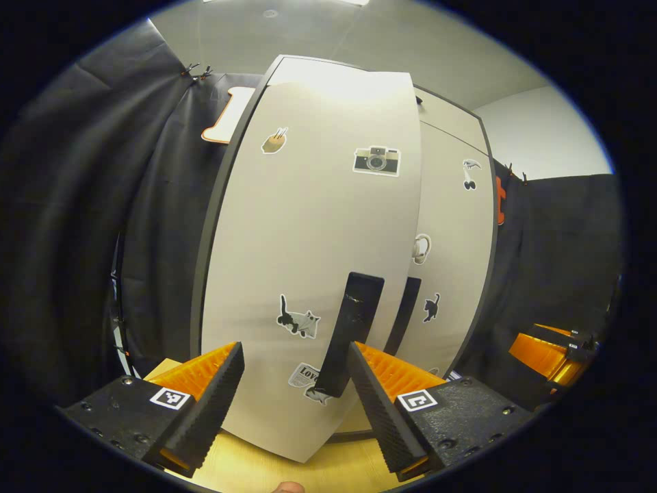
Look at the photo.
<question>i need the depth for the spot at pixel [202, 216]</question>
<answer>Approx. 22.7 in</answer>
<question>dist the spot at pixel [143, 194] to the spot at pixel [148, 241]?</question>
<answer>Approx. 6.7 in</answer>
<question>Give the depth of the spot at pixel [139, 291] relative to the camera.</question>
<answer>Approx. 18.9 in</answer>
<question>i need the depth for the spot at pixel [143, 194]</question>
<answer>Approx. 18.4 in</answer>
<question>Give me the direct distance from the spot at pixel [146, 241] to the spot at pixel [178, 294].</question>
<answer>Approx. 8.6 in</answer>
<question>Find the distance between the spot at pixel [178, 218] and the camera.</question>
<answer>Approx. 21.4 in</answer>
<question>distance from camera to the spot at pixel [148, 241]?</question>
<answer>Approx. 19.7 in</answer>
